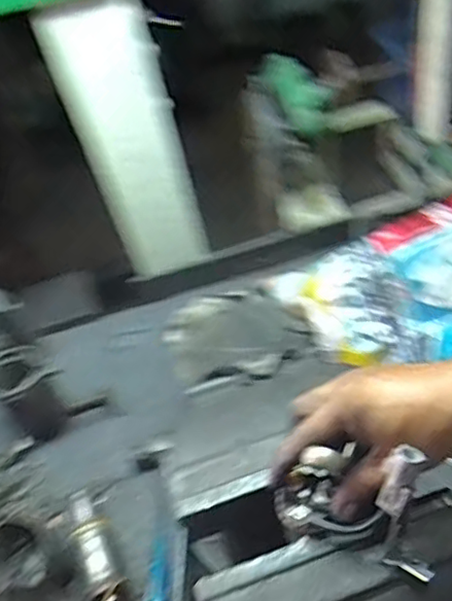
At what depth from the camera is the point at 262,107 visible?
3.636 feet

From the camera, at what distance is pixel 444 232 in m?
0.798

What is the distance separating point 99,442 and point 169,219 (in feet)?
1.223

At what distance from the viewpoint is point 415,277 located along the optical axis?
78.8 centimetres

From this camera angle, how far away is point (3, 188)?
1.325m

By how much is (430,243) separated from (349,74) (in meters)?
0.494

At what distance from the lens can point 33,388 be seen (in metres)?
0.839

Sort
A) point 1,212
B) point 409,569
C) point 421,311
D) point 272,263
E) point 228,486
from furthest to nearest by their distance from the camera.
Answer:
point 1,212 → point 272,263 → point 421,311 → point 228,486 → point 409,569

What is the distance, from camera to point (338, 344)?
30.00 inches

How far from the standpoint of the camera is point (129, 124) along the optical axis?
37.48 inches

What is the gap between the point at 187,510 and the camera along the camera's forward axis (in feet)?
1.562

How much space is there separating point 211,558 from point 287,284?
1.322 feet

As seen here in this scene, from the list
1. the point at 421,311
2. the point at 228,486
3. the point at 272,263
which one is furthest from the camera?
the point at 272,263

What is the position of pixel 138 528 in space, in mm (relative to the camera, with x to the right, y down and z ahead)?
(-104, 276, 762)

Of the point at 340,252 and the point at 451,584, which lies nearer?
the point at 451,584

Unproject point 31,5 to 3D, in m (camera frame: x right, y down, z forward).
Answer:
(-0.214, -0.328, 0.817)

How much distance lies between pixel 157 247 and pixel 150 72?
0.273 m

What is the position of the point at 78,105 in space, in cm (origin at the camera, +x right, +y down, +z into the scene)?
(-18.7, -25.0, 91.9)

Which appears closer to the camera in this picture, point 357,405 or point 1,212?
point 357,405

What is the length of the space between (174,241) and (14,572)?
0.564 metres

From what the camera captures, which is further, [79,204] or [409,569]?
[79,204]

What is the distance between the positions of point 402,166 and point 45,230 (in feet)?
2.549

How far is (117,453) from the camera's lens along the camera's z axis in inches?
33.84
